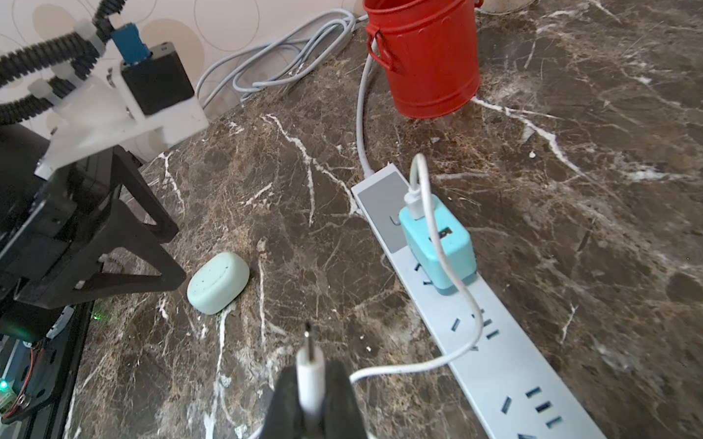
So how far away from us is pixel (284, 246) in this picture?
About 33 centimetres.

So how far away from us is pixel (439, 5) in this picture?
About 27 centimetres.

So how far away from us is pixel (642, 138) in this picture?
About 27 centimetres.

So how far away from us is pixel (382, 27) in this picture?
About 29 centimetres.

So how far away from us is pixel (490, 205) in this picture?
About 28 centimetres.

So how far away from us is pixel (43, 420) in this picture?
About 31 centimetres.

